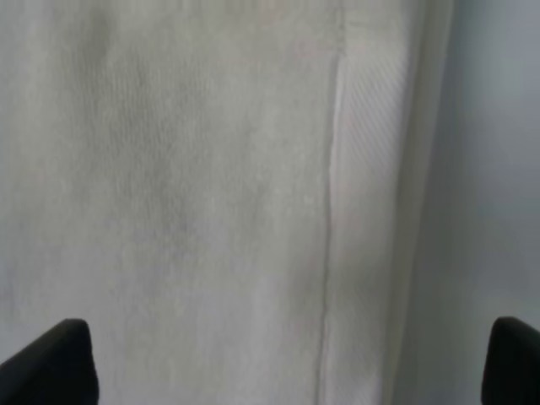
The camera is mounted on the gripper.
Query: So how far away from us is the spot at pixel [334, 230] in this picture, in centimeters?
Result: 16.5 cm
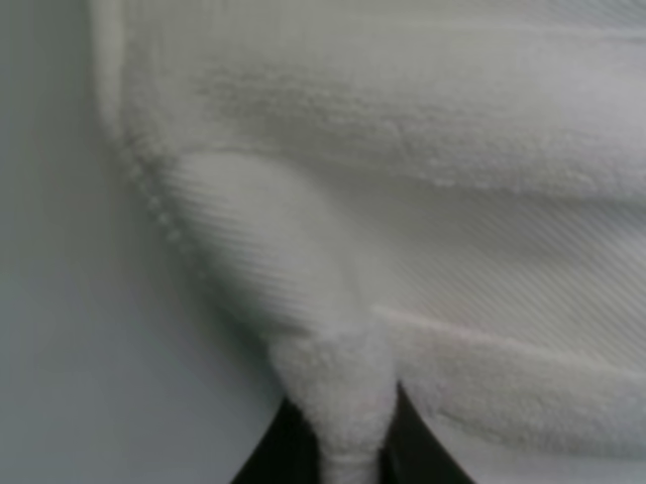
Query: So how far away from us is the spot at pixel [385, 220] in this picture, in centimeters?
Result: 11.4 cm
